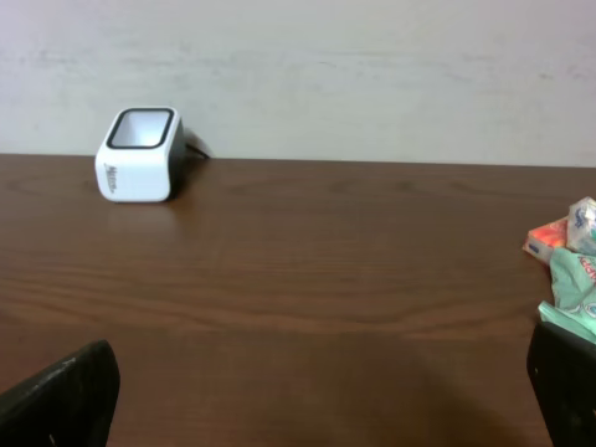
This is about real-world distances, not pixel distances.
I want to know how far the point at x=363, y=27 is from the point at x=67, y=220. Estimated: 16.8 inches.
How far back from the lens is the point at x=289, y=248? The depth is 16.2 inches.
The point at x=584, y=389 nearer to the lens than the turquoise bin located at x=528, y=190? This photo doesn't show any turquoise bin.
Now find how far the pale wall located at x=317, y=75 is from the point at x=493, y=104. It comes to 9.6 inches.
